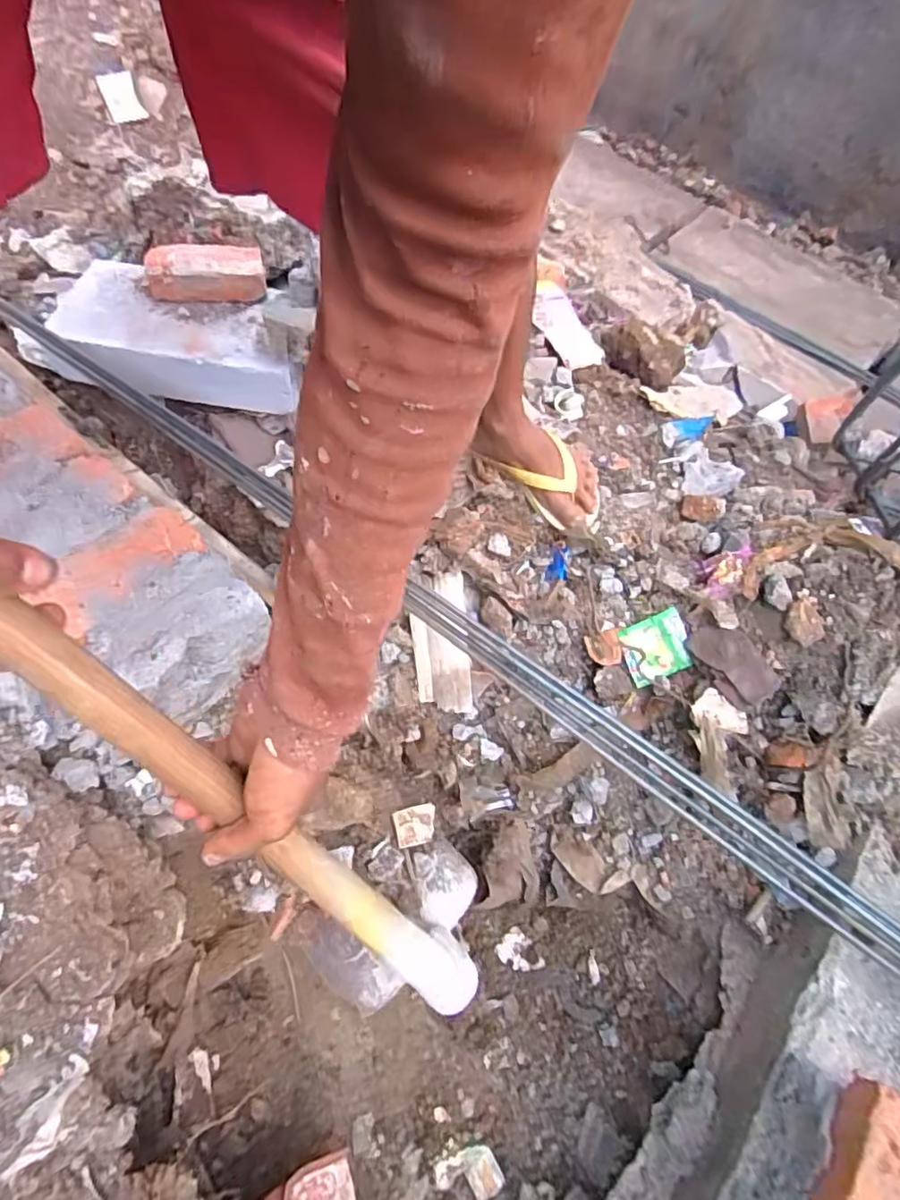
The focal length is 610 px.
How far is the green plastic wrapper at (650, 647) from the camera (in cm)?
77.6
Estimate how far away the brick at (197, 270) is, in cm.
86.1
